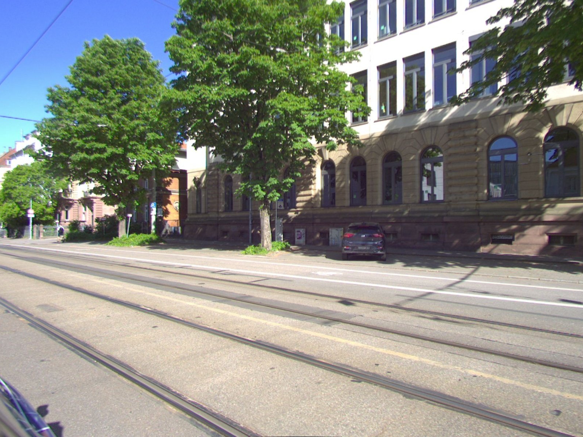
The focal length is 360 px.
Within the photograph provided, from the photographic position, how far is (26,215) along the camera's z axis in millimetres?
46214

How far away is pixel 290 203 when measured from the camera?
25453 mm

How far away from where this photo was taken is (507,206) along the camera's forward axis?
16.3 meters

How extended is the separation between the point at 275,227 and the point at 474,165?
11.4 m

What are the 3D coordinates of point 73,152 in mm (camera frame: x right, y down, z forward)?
(-15553, -4573, 26379)

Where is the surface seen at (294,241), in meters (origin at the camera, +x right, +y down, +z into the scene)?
(0.20, 1.51, 24.27)

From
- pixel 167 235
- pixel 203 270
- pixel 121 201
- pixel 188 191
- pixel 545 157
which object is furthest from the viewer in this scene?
pixel 167 235

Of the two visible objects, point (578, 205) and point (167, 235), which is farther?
point (167, 235)

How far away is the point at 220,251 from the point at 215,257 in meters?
4.15

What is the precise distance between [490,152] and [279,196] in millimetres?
10393

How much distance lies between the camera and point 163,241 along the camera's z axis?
101 ft

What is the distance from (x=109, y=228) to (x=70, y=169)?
8476mm

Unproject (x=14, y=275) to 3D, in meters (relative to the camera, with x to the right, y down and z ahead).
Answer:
(-8.34, 1.66, 11.19)

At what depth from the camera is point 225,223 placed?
96.1ft

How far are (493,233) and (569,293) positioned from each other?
972 centimetres

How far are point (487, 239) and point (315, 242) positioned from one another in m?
10.1

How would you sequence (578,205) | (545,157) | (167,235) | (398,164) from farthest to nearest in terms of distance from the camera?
(167,235)
(398,164)
(545,157)
(578,205)

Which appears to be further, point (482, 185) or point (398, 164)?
point (398, 164)

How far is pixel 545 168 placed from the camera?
15610mm

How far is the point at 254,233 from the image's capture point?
27.1 m

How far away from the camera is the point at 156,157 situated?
27424 millimetres

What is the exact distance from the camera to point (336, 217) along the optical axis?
22338 millimetres

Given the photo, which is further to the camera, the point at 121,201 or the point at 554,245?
the point at 121,201
